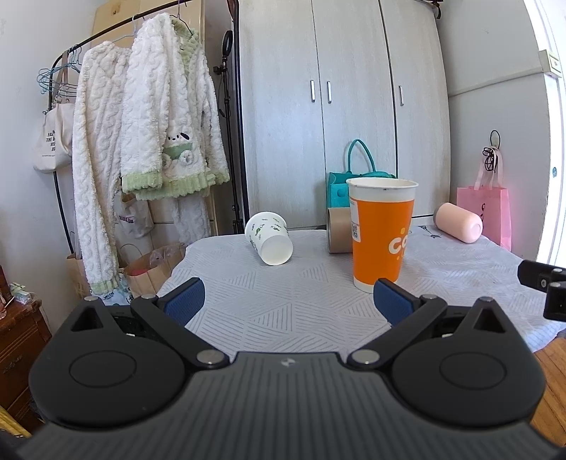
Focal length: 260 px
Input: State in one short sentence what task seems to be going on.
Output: A gripper seems to be about to handle the cups on a table.
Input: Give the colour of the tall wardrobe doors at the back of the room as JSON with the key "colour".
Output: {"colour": "white"}
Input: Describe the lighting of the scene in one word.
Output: Bright
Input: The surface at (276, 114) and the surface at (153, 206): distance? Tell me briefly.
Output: distance from the surface at (276, 114) to the surface at (153, 206) is roughly 758 mm
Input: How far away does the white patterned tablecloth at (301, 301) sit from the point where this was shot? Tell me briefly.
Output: The white patterned tablecloth at (301, 301) is at a depth of 302 mm.
